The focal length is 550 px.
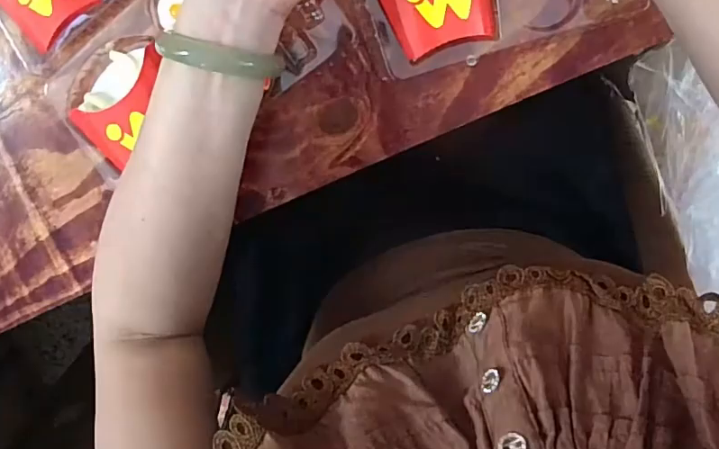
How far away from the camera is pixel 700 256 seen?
57.1cm

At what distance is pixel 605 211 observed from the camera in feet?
1.759

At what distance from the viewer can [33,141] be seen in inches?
14.10

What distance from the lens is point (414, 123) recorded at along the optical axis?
0.373 metres

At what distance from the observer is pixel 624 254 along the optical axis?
1.721 feet

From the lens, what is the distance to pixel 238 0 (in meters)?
0.246

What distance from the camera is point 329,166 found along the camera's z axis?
381 millimetres

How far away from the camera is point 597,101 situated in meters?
0.540

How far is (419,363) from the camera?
0.871 feet
